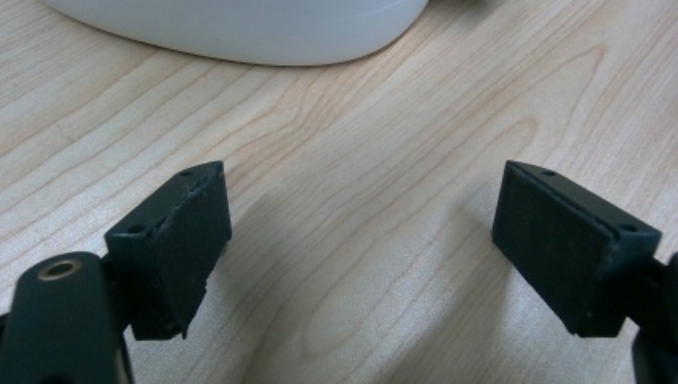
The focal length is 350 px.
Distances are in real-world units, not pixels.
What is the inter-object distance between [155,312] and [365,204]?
0.207 feet

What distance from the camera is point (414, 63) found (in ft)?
0.43

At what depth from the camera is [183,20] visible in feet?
0.39

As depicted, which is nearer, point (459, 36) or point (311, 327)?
point (311, 327)

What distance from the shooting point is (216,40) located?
0.398ft

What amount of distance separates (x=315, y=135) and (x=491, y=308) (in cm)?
7.5

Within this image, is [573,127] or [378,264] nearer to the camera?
[378,264]

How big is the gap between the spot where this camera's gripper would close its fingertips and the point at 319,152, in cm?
2.3

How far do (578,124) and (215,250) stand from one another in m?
0.13

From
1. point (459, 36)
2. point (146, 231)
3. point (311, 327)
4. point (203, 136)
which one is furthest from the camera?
point (459, 36)

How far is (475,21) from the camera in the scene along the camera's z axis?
0.14 metres

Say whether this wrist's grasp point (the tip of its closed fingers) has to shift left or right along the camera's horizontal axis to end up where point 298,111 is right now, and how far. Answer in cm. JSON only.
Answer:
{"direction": "left", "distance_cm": 2.4}

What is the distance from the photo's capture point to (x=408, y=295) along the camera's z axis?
96 mm

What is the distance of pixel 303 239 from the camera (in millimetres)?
103

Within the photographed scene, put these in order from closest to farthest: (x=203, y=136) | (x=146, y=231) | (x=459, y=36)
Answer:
1. (x=146, y=231)
2. (x=203, y=136)
3. (x=459, y=36)

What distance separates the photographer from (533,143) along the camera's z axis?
11.8cm

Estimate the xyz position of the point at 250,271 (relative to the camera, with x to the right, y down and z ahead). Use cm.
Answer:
(-2.5, 2.3, 9.9)

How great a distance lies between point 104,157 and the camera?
0.371 ft

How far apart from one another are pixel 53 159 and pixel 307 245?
0.292ft

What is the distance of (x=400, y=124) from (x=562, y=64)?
7.0 cm

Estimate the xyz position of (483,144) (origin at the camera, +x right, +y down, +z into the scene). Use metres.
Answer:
(0.049, -0.016, 0.117)

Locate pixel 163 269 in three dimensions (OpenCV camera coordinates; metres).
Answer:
(-0.033, 0.014, 0.064)

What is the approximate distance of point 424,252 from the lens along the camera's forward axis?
101 millimetres

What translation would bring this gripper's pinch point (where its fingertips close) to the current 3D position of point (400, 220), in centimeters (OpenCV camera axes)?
(0.9, 0.6, -0.6)

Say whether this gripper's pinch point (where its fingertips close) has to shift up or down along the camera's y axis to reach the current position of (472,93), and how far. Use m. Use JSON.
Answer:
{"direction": "up", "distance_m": 0.038}

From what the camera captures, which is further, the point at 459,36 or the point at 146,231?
the point at 459,36

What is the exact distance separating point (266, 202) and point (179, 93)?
0.179 ft
